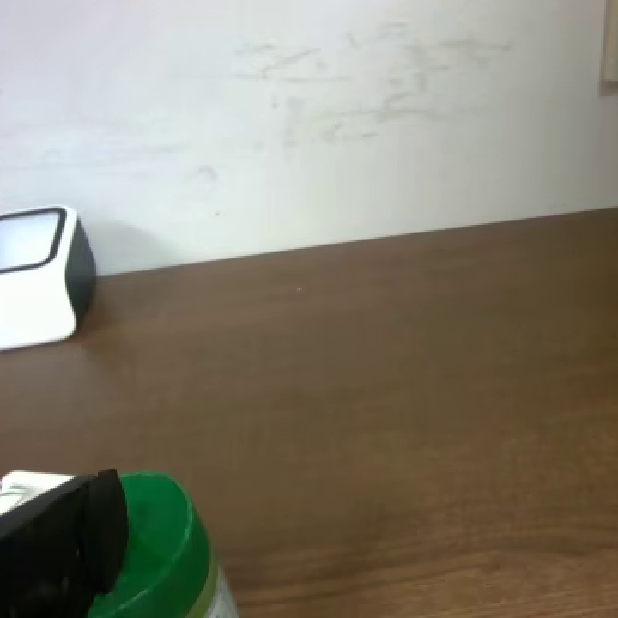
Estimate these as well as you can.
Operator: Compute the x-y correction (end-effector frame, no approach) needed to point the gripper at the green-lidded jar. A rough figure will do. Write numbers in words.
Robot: left three inches, then down four inches
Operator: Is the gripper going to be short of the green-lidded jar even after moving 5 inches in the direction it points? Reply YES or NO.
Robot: NO
